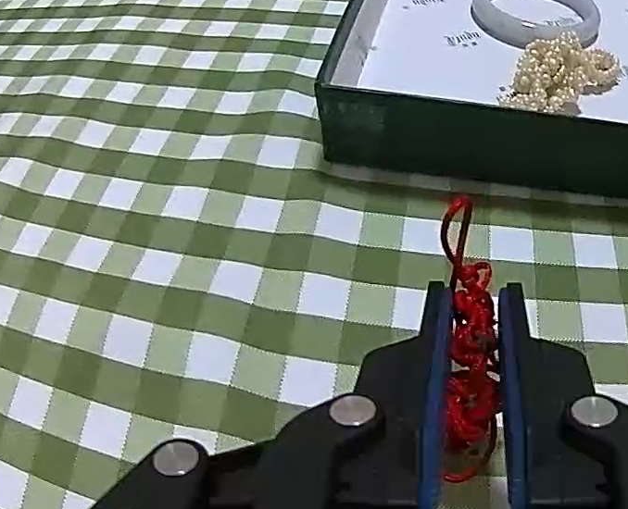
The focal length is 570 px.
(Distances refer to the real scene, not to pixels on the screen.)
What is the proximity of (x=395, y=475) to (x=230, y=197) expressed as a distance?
14.4cm

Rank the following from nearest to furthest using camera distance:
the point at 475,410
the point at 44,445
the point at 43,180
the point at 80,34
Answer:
the point at 475,410
the point at 44,445
the point at 43,180
the point at 80,34

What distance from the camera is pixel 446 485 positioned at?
5.40 inches

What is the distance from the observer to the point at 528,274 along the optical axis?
0.17 meters

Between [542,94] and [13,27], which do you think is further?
[13,27]

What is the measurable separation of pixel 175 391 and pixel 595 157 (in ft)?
0.51

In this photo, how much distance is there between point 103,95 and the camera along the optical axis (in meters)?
0.25

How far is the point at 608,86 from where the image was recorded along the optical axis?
22.5 cm

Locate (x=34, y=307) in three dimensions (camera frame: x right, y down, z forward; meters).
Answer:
(-0.098, 0.021, 0.181)

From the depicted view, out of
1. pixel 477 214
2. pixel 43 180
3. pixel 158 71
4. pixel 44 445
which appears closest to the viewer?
pixel 44 445

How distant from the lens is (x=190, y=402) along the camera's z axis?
0.16 meters

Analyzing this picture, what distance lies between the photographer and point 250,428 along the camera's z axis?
0.15 m

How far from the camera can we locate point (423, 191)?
0.20m

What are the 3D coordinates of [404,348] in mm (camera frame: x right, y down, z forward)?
(16, 17, 101)

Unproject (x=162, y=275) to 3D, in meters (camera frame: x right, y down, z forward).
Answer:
(-0.051, 0.008, 0.186)

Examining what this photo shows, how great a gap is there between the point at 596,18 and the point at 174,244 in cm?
22.9

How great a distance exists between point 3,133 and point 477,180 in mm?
215

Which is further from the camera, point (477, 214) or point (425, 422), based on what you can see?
point (477, 214)

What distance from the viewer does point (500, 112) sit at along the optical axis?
16.9 centimetres

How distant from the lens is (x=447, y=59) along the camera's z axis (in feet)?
0.80

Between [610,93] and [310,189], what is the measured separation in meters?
0.14

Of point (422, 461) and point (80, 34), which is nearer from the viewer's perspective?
point (422, 461)

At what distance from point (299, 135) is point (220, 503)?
16.4 centimetres
